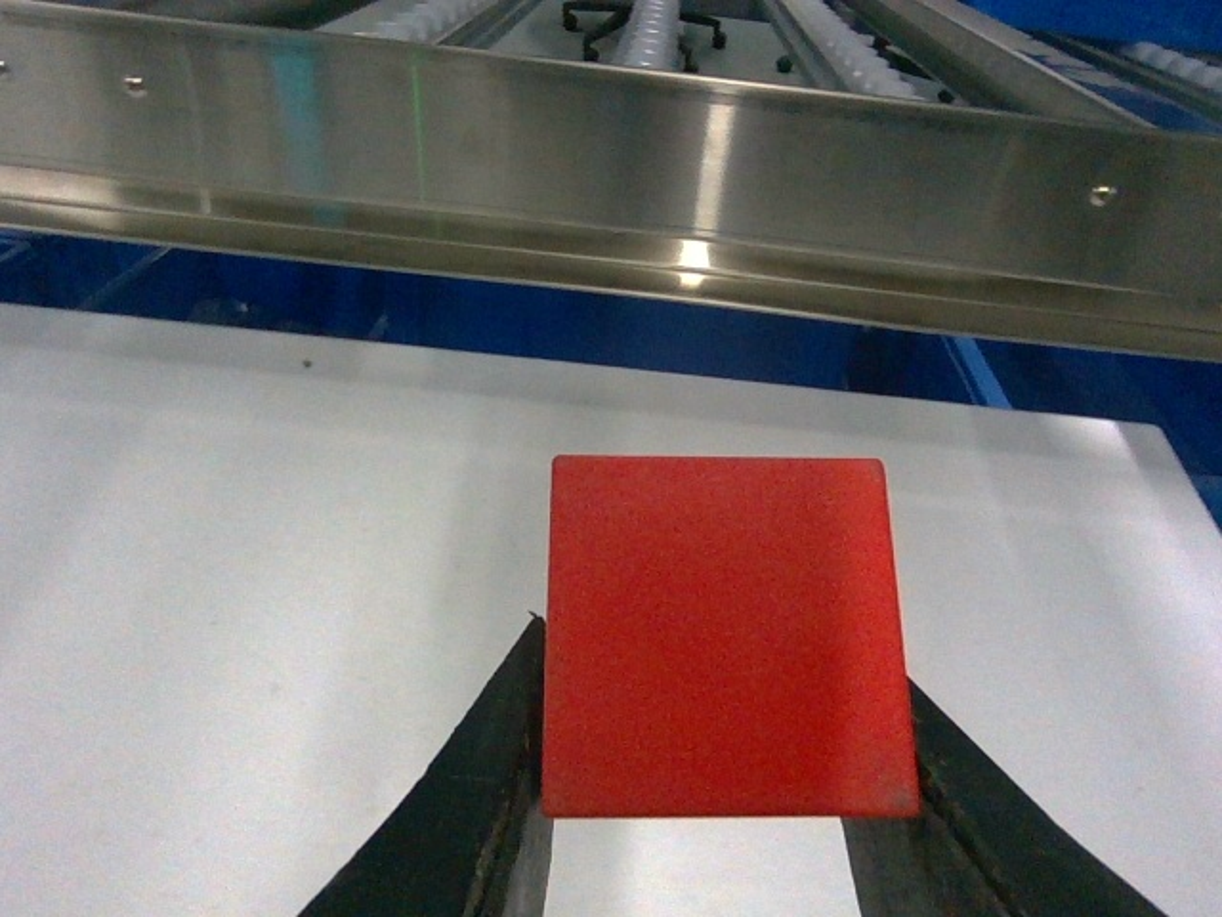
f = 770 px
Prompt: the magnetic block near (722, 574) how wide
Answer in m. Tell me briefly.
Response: The magnetic block near (722, 574) has a width of 0.035 m.

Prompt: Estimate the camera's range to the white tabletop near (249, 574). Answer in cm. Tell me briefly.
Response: In this image, the depth of the white tabletop near (249, 574) is roughly 33.9 cm.

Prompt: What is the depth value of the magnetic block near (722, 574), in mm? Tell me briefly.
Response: From the lens, the magnetic block near (722, 574) is about 78 mm away.

